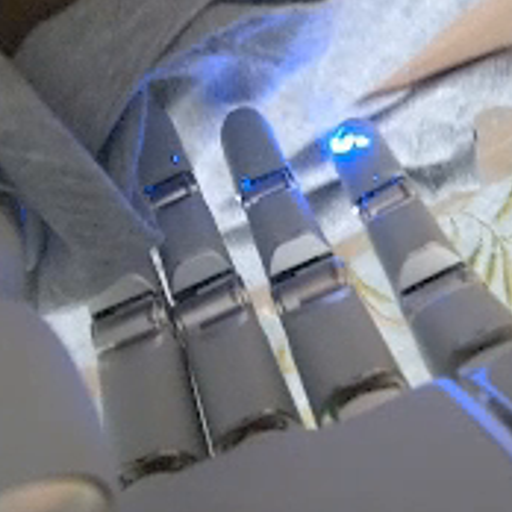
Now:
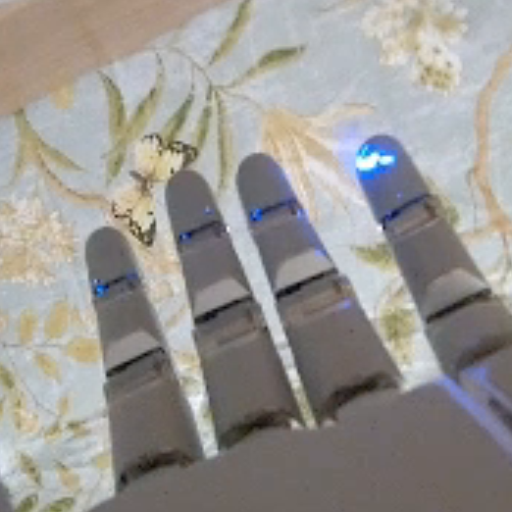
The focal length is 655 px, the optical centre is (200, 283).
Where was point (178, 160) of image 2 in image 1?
hidden
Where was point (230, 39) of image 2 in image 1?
[510, 203]
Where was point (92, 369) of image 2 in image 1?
hidden
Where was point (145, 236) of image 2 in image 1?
hidden
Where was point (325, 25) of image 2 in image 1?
out of view
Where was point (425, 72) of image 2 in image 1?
out of view
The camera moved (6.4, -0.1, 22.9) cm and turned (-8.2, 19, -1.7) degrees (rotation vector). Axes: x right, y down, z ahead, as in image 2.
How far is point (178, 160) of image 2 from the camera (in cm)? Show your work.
In image 1: hidden, so can't triangulate
Depth ≈ 51.7 cm
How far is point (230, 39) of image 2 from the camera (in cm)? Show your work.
In image 1: (510, 203)
Lens distortion: small, but non-square pixels can throw off triangulation
Depth ≈ 49.7 cm
